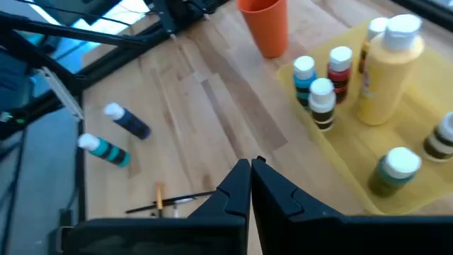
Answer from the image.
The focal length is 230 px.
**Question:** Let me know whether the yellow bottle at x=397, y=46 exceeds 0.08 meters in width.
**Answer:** No

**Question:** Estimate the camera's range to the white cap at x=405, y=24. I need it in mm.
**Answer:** Around 218 millimeters

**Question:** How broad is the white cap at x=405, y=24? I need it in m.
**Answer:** Around 0.027 meters

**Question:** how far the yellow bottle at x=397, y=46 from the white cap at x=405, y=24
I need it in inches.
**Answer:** Around 0.8 inches

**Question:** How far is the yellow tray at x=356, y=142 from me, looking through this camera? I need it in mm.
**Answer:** Around 341 millimeters

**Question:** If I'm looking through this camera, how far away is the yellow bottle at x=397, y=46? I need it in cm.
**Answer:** Around 22.8 centimeters

